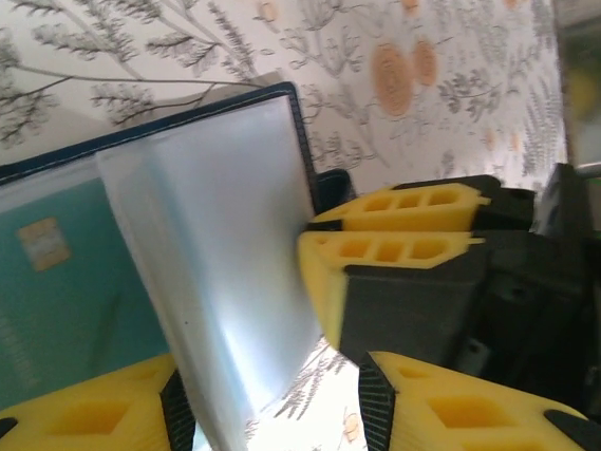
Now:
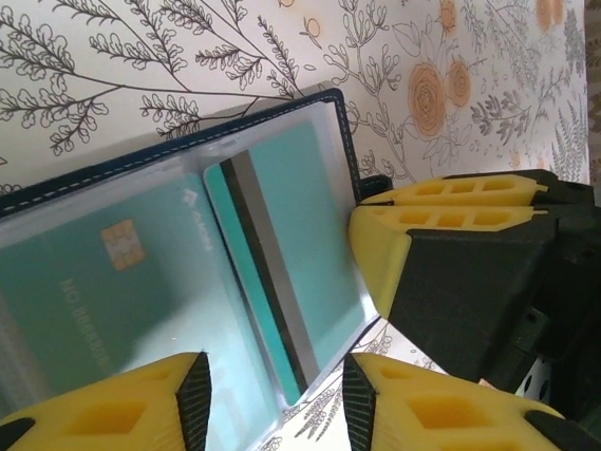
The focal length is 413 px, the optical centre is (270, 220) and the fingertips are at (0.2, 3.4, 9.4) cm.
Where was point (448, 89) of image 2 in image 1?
[413, 68]
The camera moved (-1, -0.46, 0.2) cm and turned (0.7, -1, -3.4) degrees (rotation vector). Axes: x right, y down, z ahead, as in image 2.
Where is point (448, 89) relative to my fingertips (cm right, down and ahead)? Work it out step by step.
Same point in image 1: (413, 68)
Lens distortion: small
Corrected for the turn = (413, 68) rotated by (-0.7, 1, 3.4) degrees = (429, 82)
Disparity in x = 429 - 448 = -19 px
Pixels from centre = 429 - 270 = 159 px
Depth = (focal length * move right - pixels from centre * move ahead) / disparity = (413 * (-1) - 159 * 0.2) / (-19) = (-413 - 31.8) / (-19) = -444.8 / (-19) = 23.4 cm
Right of the camera = (x - centre x) * depth / focal length = (448 - 270) * 23.4 / 413 = 10.1 cm
Down from the camera = (y - centre y) * depth / focal length = (89 - 220) * 23.4 / 413 = -7.4 cm
From the fingertips = (right, down, depth) - fingertips = (10.1, -7.4, 23.4) - (0.2, 3.4, 9.4) = (9.9, -10.8, 14.0) cm
Between the fingers? no
